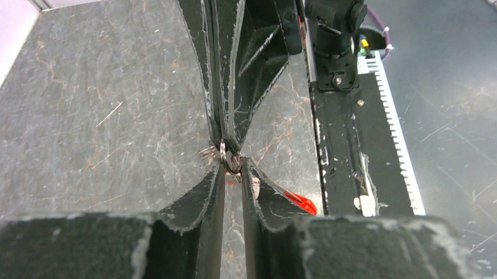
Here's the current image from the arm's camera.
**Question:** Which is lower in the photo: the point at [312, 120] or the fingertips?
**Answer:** The fingertips are lower in the photo.

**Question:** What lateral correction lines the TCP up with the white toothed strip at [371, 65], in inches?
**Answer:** 9.8 in right or so.

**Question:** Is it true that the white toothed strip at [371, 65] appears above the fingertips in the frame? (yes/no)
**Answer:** Yes.

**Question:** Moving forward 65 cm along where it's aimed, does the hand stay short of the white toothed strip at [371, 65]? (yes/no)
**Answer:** no

